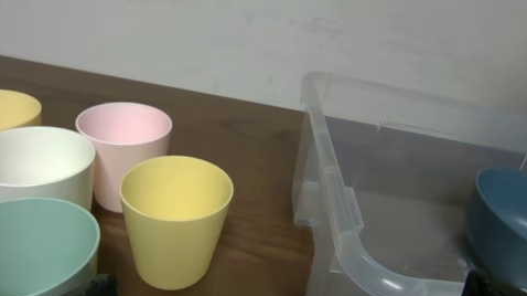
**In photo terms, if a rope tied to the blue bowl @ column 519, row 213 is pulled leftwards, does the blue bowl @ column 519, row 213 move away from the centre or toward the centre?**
toward the centre

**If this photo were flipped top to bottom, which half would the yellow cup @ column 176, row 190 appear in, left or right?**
left

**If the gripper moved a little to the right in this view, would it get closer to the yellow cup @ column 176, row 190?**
no

